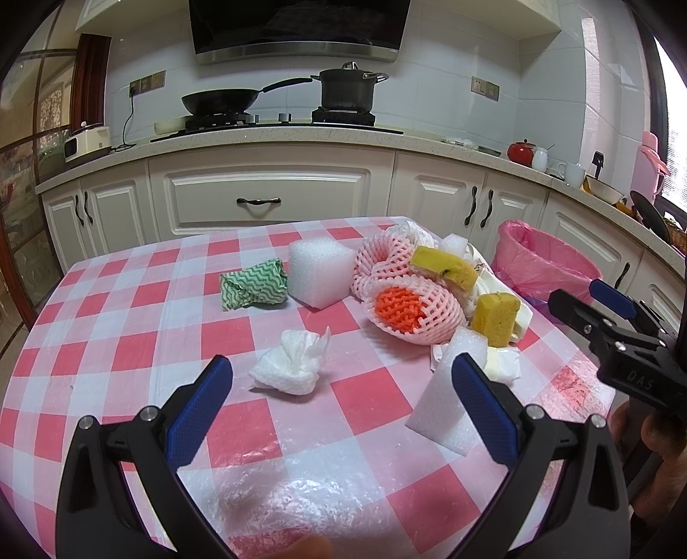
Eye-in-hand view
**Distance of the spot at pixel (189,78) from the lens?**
about 84.0 centimetres

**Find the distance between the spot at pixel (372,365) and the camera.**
about 24.7 centimetres

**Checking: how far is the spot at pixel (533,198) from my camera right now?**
about 71.5 centimetres

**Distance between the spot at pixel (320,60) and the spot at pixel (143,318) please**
about 122.9 centimetres

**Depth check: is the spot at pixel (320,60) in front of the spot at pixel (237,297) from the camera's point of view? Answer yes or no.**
no

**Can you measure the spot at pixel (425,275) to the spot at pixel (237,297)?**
about 21.2 centimetres

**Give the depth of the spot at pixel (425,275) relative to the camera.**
about 26.2 centimetres

